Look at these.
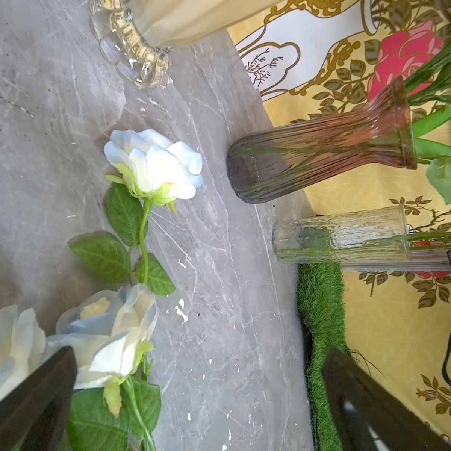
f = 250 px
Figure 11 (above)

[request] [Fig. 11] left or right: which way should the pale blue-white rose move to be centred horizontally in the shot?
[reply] right
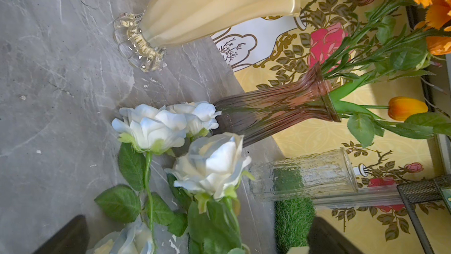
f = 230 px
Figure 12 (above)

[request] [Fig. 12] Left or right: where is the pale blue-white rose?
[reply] left
